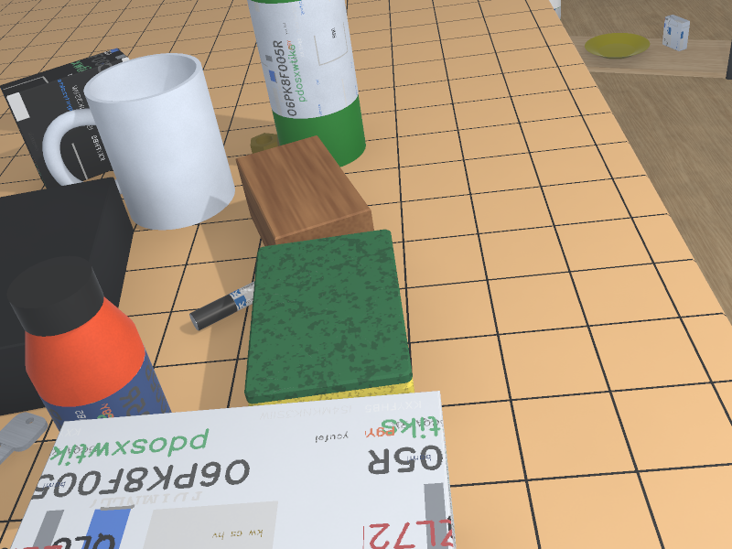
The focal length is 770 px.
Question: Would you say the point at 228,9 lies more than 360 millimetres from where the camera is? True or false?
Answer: True

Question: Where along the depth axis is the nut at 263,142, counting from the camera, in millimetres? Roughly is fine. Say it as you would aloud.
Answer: Five hundred sixty millimetres

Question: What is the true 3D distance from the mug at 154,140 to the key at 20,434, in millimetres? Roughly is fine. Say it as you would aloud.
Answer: One hundred eighty-three millimetres

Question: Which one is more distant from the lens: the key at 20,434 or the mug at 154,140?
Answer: The mug

